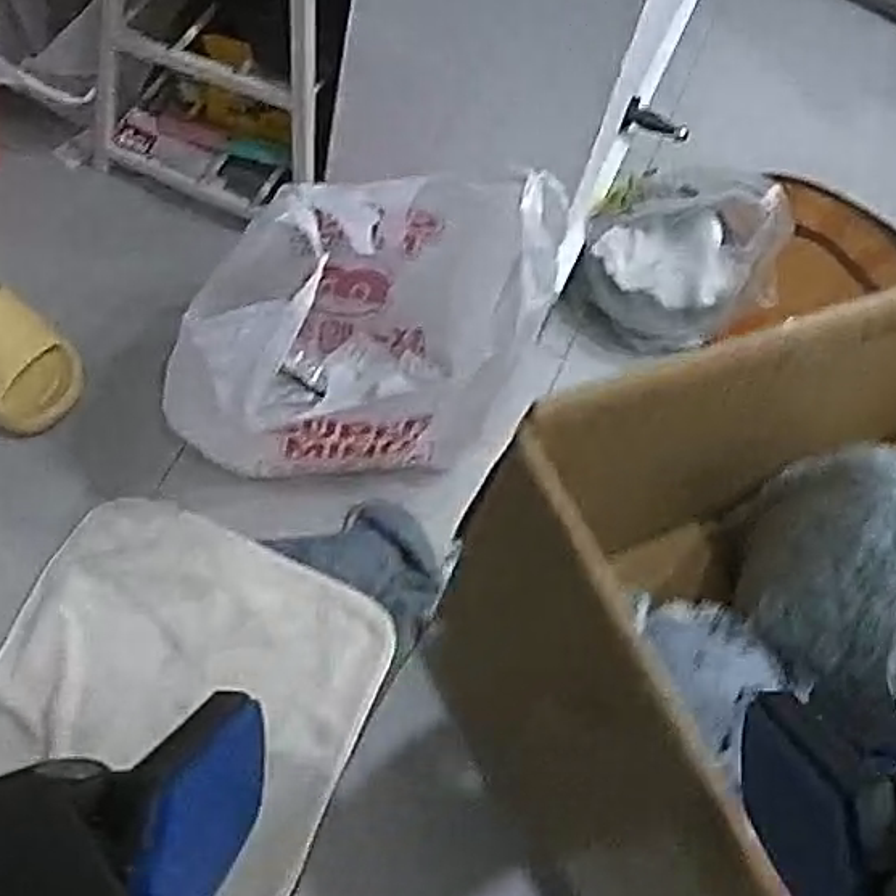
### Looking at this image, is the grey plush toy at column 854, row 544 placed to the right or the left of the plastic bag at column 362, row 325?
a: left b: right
b

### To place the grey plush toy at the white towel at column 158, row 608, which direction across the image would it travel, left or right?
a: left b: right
a

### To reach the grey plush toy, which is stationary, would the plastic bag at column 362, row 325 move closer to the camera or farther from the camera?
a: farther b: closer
b

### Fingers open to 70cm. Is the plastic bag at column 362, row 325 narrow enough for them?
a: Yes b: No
a

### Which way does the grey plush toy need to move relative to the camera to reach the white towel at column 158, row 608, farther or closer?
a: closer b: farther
b

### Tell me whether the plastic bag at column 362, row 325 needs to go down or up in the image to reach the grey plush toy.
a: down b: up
a

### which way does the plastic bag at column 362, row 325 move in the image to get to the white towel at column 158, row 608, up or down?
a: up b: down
b

